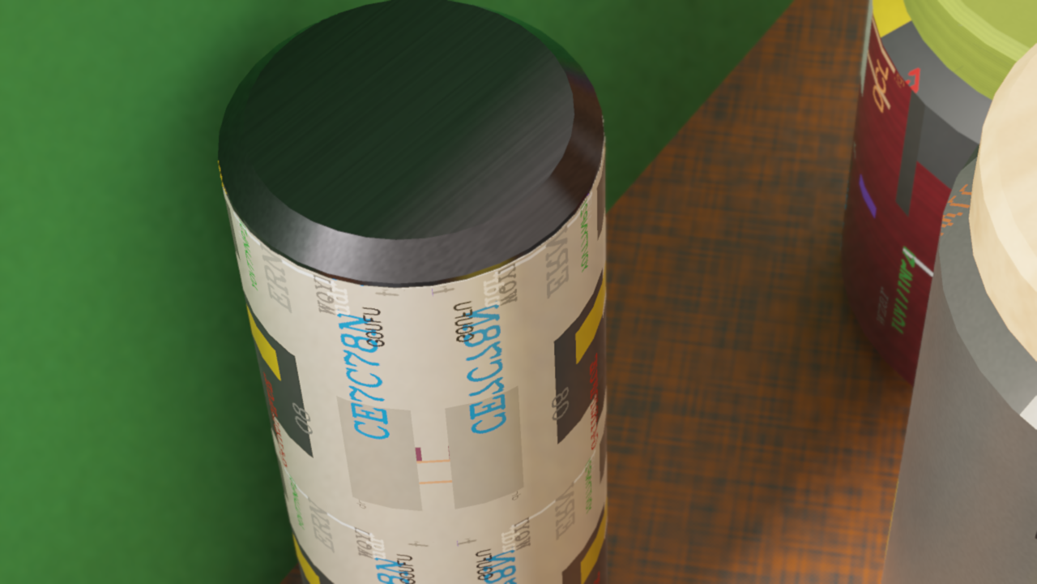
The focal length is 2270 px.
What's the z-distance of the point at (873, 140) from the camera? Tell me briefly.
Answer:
Measured from the camera, the point at (873, 140) is 16.1 in away.
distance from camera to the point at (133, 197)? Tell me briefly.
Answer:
The point at (133, 197) lies at roughly 12.6 in from the camera.
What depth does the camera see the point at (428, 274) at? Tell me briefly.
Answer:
The distance between the lens and the point at (428, 274) is 11.6 in.
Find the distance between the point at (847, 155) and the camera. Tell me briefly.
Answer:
In this image, the depth of the point at (847, 155) is roughly 18.9 in.
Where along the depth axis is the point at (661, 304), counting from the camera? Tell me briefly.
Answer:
The point at (661, 304) sits 18.0 in from the camera.
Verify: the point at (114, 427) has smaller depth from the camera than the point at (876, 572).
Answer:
Yes.
